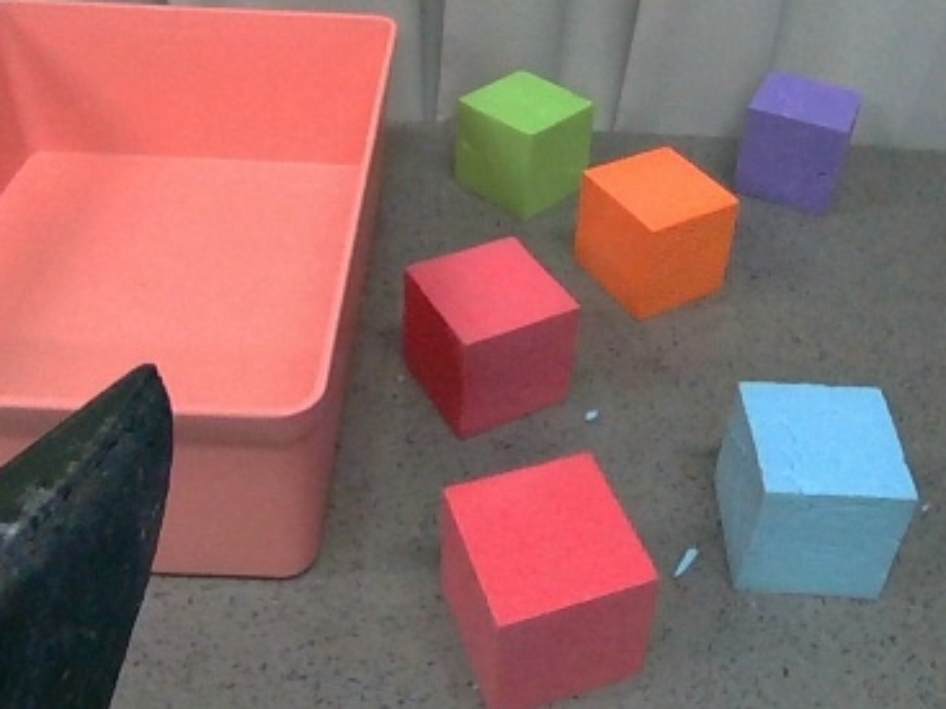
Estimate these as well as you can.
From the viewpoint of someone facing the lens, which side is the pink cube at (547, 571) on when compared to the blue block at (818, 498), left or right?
right
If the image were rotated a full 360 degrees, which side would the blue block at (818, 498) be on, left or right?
right
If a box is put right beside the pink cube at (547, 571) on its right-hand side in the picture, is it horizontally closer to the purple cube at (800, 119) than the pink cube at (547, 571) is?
yes
